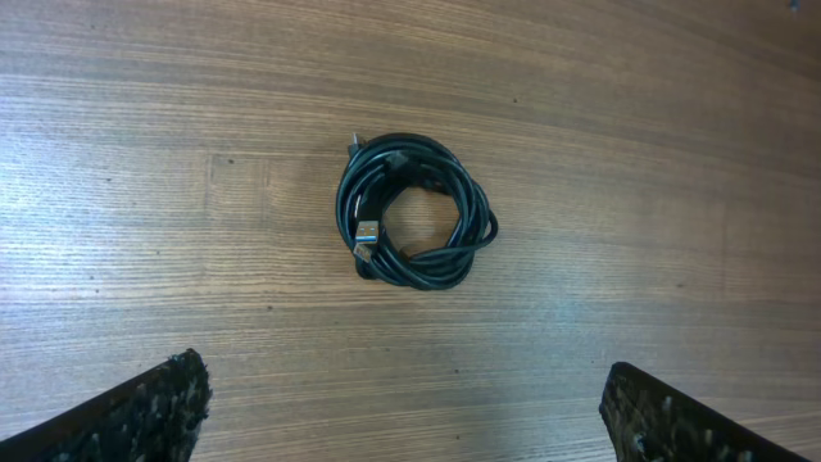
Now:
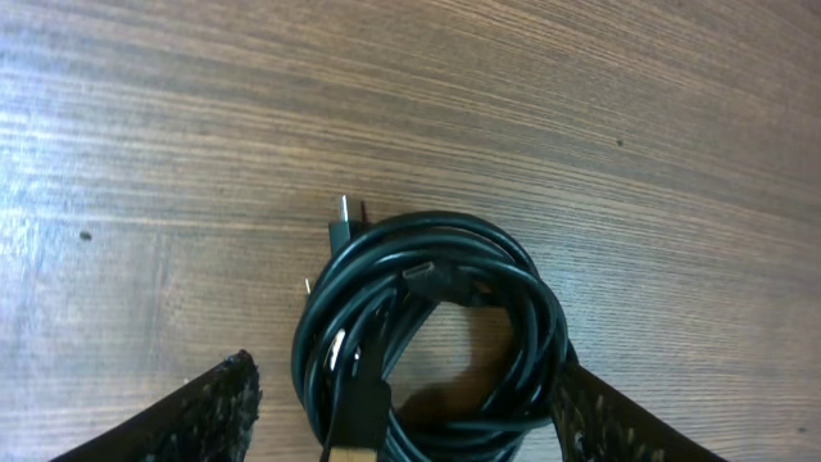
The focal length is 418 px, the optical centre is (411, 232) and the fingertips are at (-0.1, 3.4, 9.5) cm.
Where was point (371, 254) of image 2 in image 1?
[369, 153]
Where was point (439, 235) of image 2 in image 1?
[404, 142]
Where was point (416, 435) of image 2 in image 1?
[405, 258]
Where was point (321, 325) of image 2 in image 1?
[348, 192]
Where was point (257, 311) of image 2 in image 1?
[314, 198]
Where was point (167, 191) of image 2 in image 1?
[266, 138]
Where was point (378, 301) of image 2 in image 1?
[376, 179]
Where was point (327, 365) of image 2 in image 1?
[353, 213]
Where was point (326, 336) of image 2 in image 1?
[351, 198]
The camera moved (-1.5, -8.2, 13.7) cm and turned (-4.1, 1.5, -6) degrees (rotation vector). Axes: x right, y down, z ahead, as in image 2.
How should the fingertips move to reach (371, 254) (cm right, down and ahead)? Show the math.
In image 1: (369, 153)
Lens distortion: small
Corrected for the turn = (369, 153) rotated by (4.1, -1.5, 6) degrees = (367, 117)
Shift in y = 117 - 254 = -137 px
Pixels from centre = 117 - 232 = -115 px
Depth = (focal length * move down - pixels from centre * move ahead) / shift = (418 * (-8.2) - (-115) * 13.7) / (-137) = (-3427.6 - (-1575.5)) / (-137) = -1852.1 / (-137) = 13.5 cm
Right of the camera = (x - centre x) * depth / focal length = (371 - 411) * 13.5 / 418 = -1.3 cm
Down from the camera = (y - centre y) * depth / focal length = (254 - 232) * 13.5 / 418 = 0.7 cm
From the fingertips = (right, down, depth) - fingertips = (-1.3, 0.7, 13.5) - (-0.1, 3.4, 9.5) = (-1.2, -2.7, 4.0) cm
Is that point where the fingertips would close? no
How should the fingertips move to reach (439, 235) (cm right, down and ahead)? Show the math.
In image 1: (404, 142)
Lens distortion: small
Corrected for the turn = (404, 142) rotated by (4.1, -1.5, 6) degrees = (404, 109)
Shift in y = 109 - 235 = -126 px
Pixels from centre = 109 - 232 = -123 px
Depth = (focal length * move down - pixels from centre * move ahead) / shift = (418 * (-8.2) - (-123) * 13.7) / (-126) = (-3427.6 - (-1685.1)) / (-126) = -1742.5 / (-126) = 13.8 cm
Right of the camera = (x - centre x) * depth / focal length = (439 - 411) * 13.8 / 418 = 0.9 cm
Down from the camera = (y - centre y) * depth / focal length = (235 - 232) * 13.8 / 418 = 0.1 cm
From the fingertips = (right, down, depth) - fingertips = (0.9, 0.1, 13.8) - (-0.1, 3.4, 9.5) = (1.0, -3.3, 4.3) cm
Is that point where the fingertips would close? no
